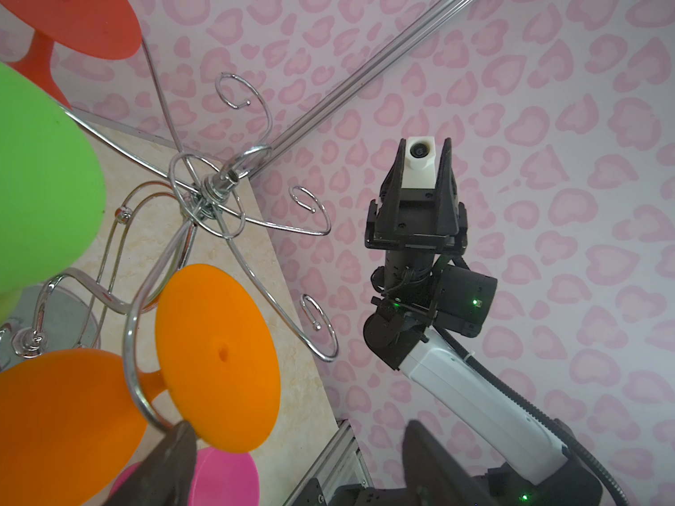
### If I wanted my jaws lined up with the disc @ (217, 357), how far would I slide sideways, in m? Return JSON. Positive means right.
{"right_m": -0.032}

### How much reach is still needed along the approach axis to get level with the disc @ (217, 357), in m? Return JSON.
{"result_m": 0.034}

